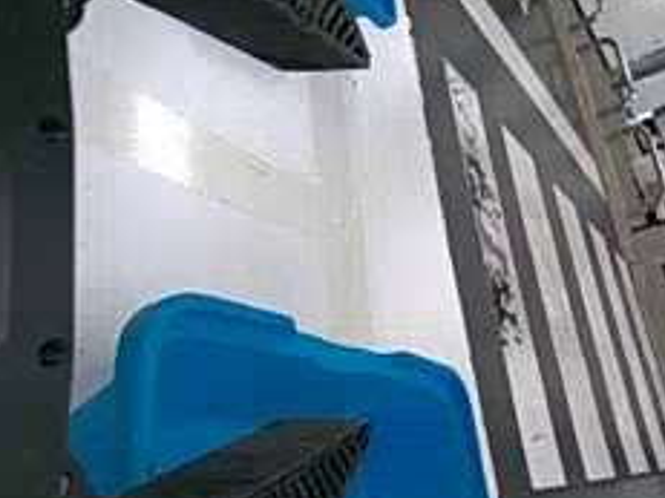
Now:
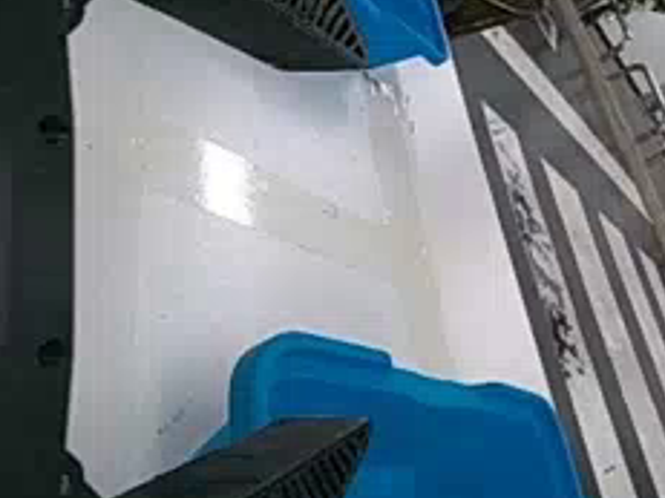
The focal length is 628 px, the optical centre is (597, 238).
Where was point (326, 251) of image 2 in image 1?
[250, 208]
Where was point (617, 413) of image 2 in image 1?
[551, 383]
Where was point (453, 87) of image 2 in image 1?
[405, 50]
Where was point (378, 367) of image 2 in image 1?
[281, 330]
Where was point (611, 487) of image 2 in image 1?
[538, 455]
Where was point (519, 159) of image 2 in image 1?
[477, 122]
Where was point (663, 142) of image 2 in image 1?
[626, 119]
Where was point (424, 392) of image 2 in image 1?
[331, 358]
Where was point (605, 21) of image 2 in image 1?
out of view
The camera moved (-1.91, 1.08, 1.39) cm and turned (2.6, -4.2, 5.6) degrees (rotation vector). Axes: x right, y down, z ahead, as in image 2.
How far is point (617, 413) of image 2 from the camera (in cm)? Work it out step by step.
Match in image 1: (551, 383)
Lens distortion: small
Without the rotation = (551, 383) rotated by (-2.6, 4.2, -5.6) degrees = (613, 415)
Disparity in x = 613 - 617 = -4 px, too small to triangulate
Estimated depth: about 315.6 cm
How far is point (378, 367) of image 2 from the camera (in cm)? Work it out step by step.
Match in image 1: (281, 330)
Lens distortion: small
Without the rotation = (281, 330) rotated by (-2.6, 4.2, -5.6) degrees = (346, 383)
Disparity in x = 346 - 378 = -32 px
Pixels from centre = 346 - 597 = -251 px
Depth = (focal length * move right - pixels from centre * move ahead) / disparity = (628 * (-1.91) - (-251) * 1.39) / (-32) = (-1199.48 - (-348.89)) / (-32) = -850.59 / (-32) = 26.6 cm
